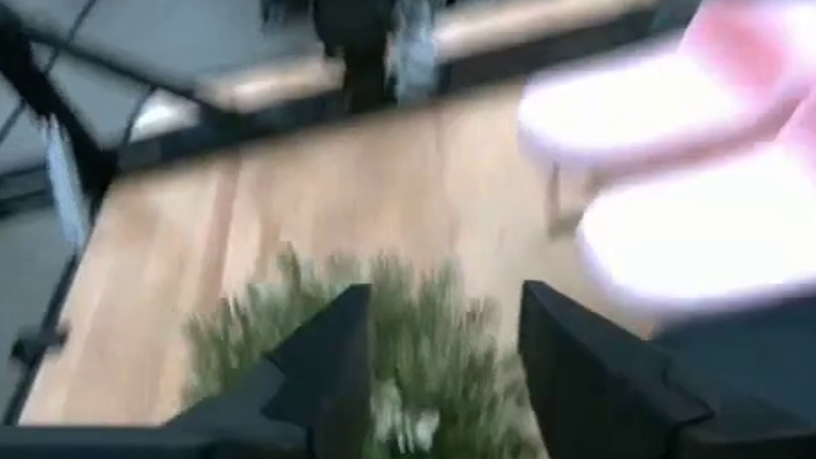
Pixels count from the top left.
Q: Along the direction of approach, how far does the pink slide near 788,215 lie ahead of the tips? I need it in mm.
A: about 137 mm
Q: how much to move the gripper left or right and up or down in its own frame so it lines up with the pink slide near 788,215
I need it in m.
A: right by 0.164 m, then down by 0.035 m
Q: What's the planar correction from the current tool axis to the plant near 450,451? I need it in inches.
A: right by 0.6 in, then down by 4.5 in
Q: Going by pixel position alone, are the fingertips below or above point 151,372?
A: above
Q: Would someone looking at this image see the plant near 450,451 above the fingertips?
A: no
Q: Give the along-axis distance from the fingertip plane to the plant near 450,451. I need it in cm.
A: about 8.3 cm
